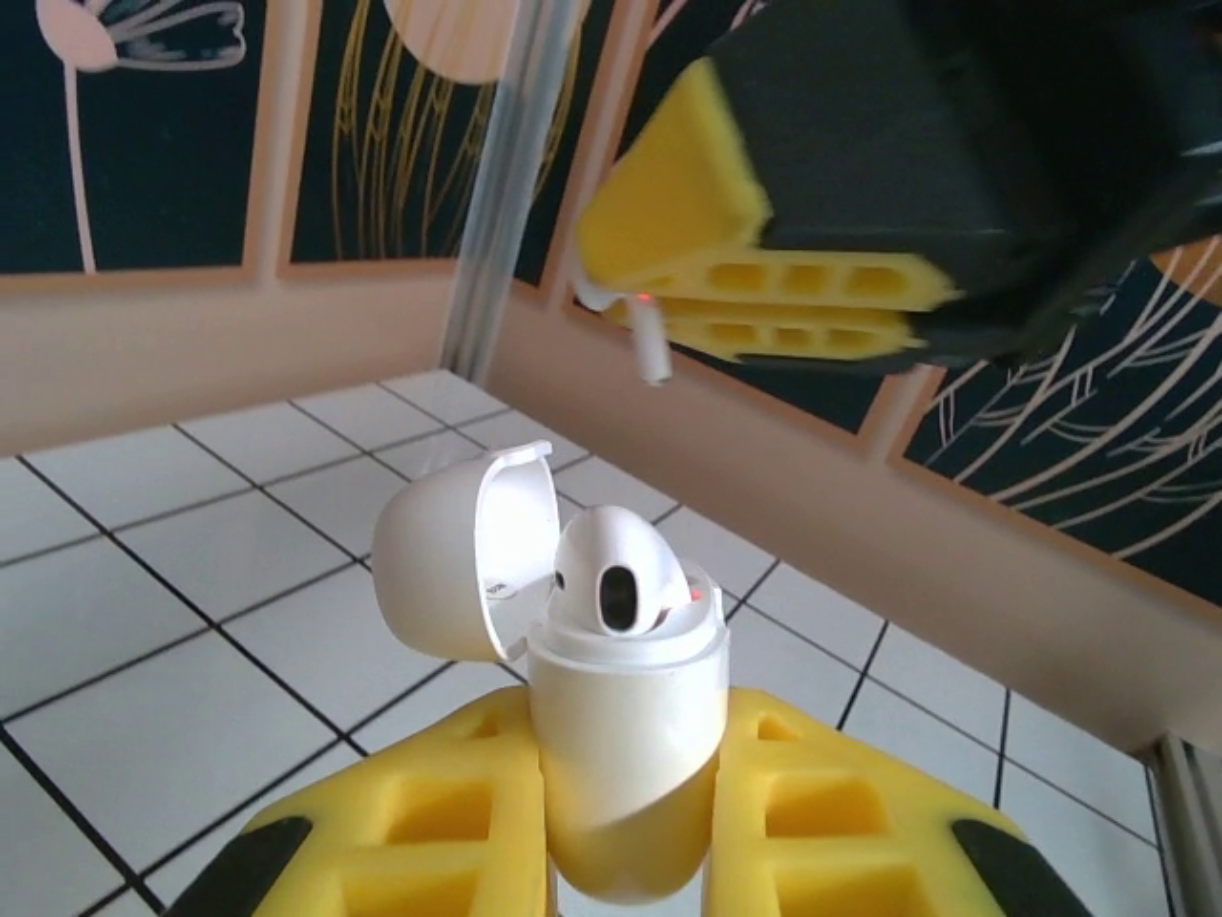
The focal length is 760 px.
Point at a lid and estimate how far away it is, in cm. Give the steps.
Location: (468, 535)
Opposite edges: (465, 463), (465, 660)
Size in the image = 660 - 463 = 197 px
Physical size: about 2.2 cm
Depth = focal length * physical size / size in the image = 760 * 2.2 / 197 = 8.5 cm
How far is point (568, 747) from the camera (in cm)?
7.3
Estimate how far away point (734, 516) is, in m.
0.734
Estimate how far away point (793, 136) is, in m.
0.119
